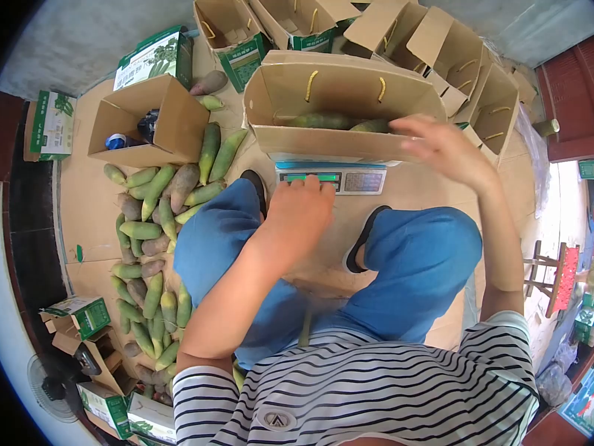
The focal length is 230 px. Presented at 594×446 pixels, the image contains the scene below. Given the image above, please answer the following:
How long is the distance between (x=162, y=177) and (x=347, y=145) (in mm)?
598

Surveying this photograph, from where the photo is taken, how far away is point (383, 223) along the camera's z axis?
20.44 inches

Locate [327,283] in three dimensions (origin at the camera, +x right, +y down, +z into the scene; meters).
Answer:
(0.099, 0.204, 0.750)

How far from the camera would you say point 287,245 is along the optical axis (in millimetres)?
236

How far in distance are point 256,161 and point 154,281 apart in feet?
1.954

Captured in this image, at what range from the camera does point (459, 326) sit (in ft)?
2.368

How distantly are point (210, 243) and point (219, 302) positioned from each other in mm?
70

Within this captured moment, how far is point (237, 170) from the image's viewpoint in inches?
29.10

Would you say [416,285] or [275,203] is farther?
[416,285]

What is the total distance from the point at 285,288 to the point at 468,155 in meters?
0.340

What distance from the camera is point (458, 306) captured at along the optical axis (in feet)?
2.353

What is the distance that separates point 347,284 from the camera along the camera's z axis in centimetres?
75.1

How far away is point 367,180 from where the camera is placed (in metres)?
0.657

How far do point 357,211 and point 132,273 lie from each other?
0.864 m

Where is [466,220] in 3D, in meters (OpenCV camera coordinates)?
(0.257, -0.002, 0.279)

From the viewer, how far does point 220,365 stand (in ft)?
0.884

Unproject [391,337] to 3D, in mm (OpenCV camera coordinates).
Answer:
(178, 224, 375)

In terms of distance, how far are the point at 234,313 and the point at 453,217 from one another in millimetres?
333

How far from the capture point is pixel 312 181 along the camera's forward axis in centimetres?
29.3
